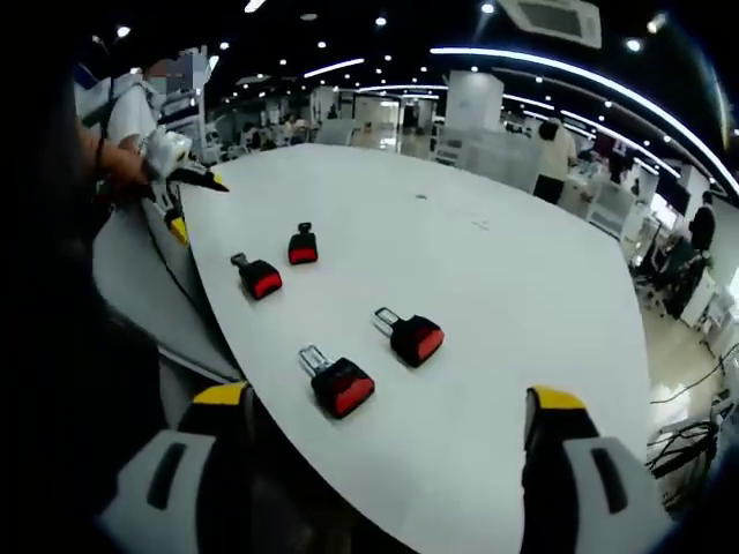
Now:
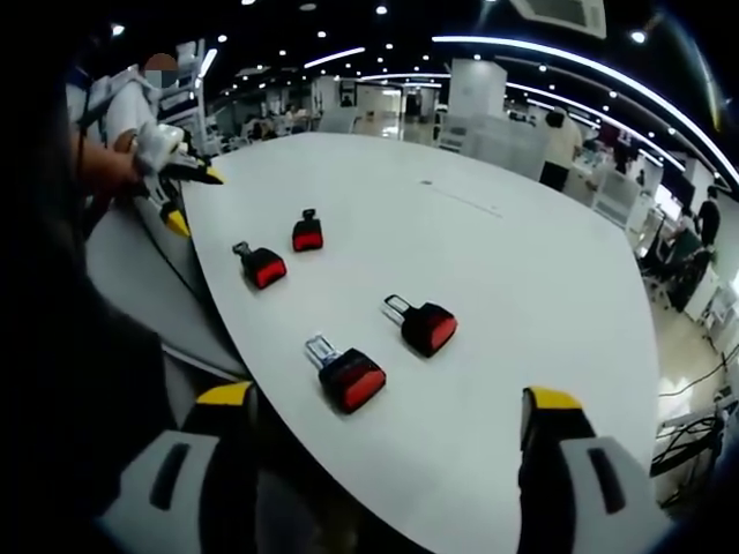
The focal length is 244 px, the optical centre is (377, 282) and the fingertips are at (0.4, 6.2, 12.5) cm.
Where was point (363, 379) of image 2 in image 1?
[352, 386]
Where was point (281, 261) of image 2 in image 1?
[277, 273]
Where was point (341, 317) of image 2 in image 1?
[333, 329]
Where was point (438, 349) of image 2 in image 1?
[425, 359]
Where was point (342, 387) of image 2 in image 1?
[333, 394]
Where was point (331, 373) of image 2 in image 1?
[323, 381]
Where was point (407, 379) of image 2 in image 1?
[395, 387]
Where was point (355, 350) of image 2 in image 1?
[345, 359]
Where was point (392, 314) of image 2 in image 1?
[381, 326]
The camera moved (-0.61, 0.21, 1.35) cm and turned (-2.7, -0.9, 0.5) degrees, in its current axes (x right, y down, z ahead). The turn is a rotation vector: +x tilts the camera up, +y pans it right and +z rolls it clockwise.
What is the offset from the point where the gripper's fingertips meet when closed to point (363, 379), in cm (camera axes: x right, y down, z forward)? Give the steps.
In image 1: (352, 386)
Lens distortion: small
With the camera's turn undone = (352, 386) rotated by (2.7, 0.9, -0.5) degrees = (357, 373)
Parallax in x = 357 − 363 = -6 px, too small to triangulate
Estimated depth ≈ 19.9 cm
Right of the camera ≈ -1.3 cm
Down from the camera ≈ 8.4 cm
From the fingertips = (right, down, depth) − fingertips = (-1.3, 8.4, 19.9) − (0.4, 6.2, 12.5) = (-1.7, 2.2, 7.4) cm
Between the fingers? no
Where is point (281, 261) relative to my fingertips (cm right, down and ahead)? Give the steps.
In image 1: (277, 273)
Lens distortion: small
With the camera's turn undone = (277, 273) rotated by (2.7, 0.9, -0.5) degrees = (281, 262)
Parallax in y = 262 − 261 = 1 px, too small to triangulate
Estimated depth ≈ 32.4 cm
Right of the camera ≈ -13.6 cm
Down from the camera ≈ -2.9 cm
From the fingertips = (right, down, depth) − fingertips = (-13.6, -2.9, 32.4) − (0.4, 6.2, 12.5) = (-14.0, -9.1, 19.9) cm
Between the fingers? no
